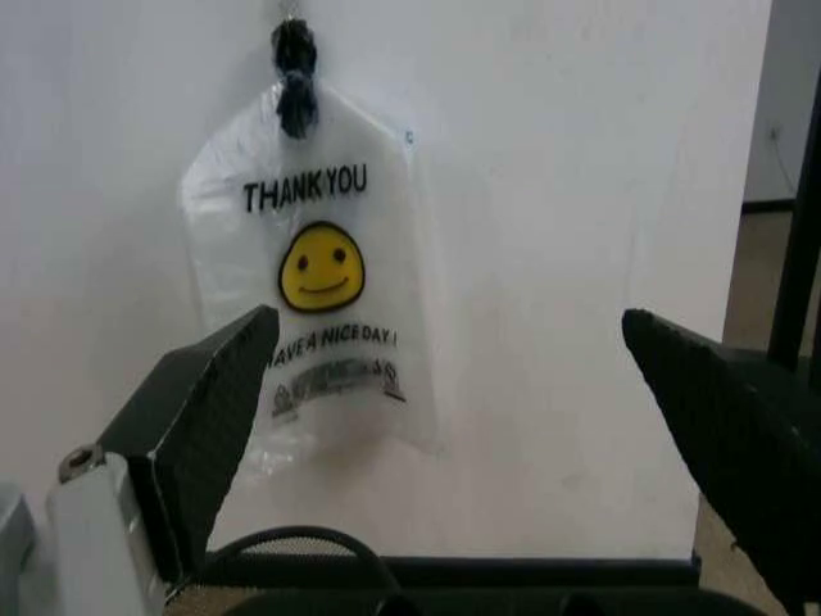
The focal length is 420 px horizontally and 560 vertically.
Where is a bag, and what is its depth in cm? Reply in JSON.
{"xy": [316, 295], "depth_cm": 54.1}
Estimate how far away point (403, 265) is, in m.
0.541
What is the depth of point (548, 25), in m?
0.467
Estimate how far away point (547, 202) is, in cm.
51.0
